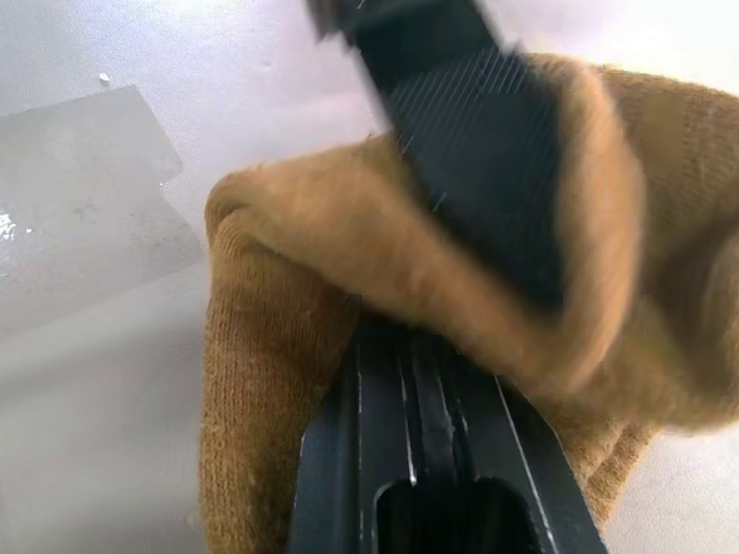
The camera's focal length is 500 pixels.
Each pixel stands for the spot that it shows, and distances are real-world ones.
- distance from the spot at (440, 179) to the spot at (414, 45)? A rough figure will do.
- ~3 centimeters
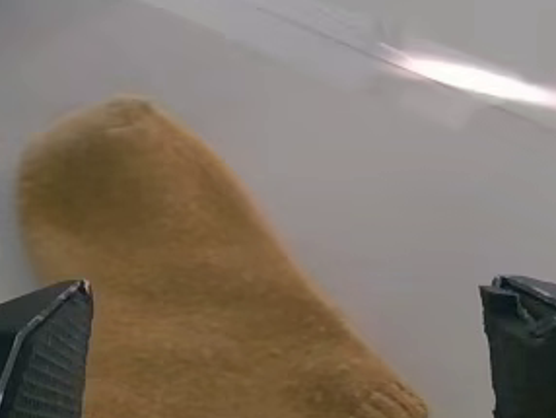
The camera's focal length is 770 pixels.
- distance from the spot at (205, 69) to the spot at (140, 212)? A rough figure will do.
- ~10 centimeters
